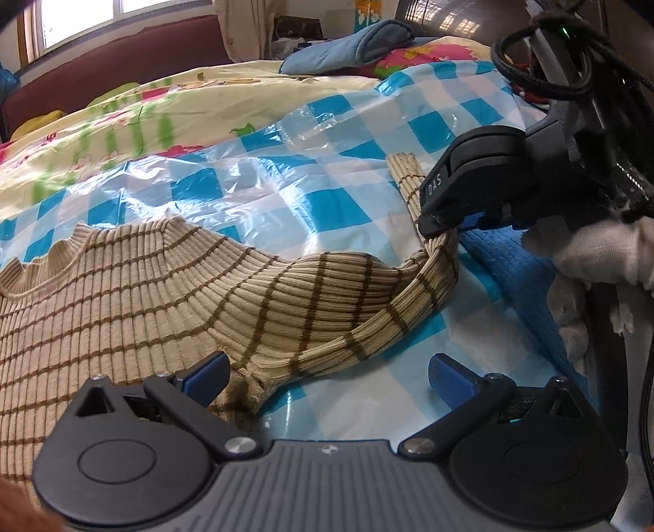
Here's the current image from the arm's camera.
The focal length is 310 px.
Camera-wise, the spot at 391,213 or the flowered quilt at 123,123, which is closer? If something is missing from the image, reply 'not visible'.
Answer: the spot at 391,213
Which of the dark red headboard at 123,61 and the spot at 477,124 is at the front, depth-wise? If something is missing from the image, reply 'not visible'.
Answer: the spot at 477,124
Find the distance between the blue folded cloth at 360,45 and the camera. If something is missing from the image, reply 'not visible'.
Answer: 52.5 centimetres
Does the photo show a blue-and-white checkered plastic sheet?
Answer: yes
